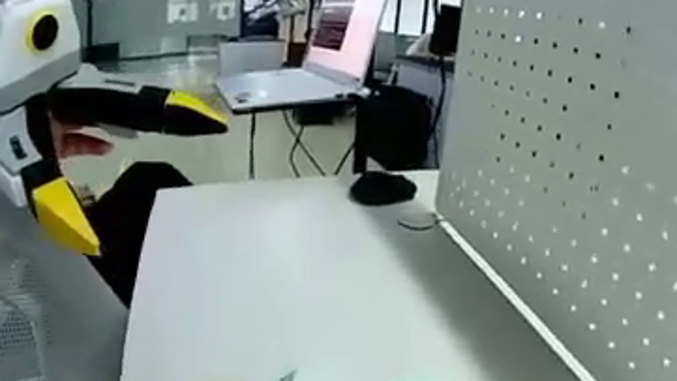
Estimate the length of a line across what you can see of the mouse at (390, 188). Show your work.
Real size ≈ 9.6 cm
Edge pixels: (351, 188), (415, 188)
Apparent size = 415 - 351 = 64 px
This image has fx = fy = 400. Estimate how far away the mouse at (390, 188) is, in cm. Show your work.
Distance from the camera = focal length * real size / apparent size = 400 * 9.6 / 64 = 60.0 cm
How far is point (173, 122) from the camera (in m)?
0.239
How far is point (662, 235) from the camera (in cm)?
22.2
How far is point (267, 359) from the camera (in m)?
0.295
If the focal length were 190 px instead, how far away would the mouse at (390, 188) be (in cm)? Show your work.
Distance from the camera = focal length * real size / apparent size = 190 * 9.6 / 64 = 28.5 cm
